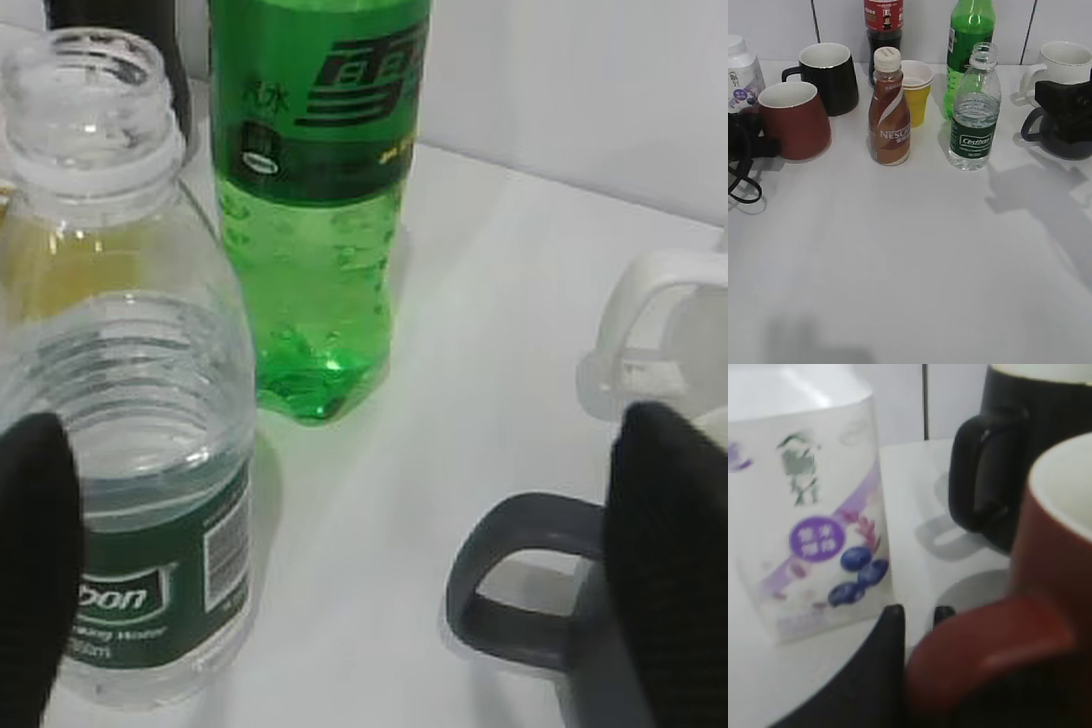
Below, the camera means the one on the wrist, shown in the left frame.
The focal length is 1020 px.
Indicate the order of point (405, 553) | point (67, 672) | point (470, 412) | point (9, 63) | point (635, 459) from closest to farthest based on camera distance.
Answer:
point (635, 459) → point (9, 63) → point (67, 672) → point (405, 553) → point (470, 412)

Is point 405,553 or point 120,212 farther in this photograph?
point 405,553

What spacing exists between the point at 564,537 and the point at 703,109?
0.249 metres

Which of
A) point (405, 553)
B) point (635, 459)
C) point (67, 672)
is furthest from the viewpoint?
point (405, 553)

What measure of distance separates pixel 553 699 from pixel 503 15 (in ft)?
0.901

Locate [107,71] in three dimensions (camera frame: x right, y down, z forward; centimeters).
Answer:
(-4.6, -5.2, 17.9)

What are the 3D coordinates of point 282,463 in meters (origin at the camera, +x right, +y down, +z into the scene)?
(-0.026, 0.031, 0.326)

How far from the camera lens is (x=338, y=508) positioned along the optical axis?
31.4 cm

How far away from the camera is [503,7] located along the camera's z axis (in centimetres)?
41.8

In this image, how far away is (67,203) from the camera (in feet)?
0.591

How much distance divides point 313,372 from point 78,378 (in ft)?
0.473

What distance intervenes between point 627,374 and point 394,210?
0.301 ft

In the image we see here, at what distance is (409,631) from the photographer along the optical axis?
28.7 centimetres

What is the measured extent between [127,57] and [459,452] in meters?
0.189

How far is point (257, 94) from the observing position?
258 mm

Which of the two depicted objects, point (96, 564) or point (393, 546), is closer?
point (96, 564)

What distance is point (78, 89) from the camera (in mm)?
175

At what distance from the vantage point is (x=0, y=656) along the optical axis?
0.099 meters

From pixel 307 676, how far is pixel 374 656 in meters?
0.019

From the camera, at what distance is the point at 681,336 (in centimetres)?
33.5

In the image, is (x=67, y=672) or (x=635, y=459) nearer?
(x=635, y=459)

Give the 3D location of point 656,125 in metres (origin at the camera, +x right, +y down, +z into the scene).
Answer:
(0.123, -0.100, 0.427)

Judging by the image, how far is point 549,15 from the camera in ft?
1.353
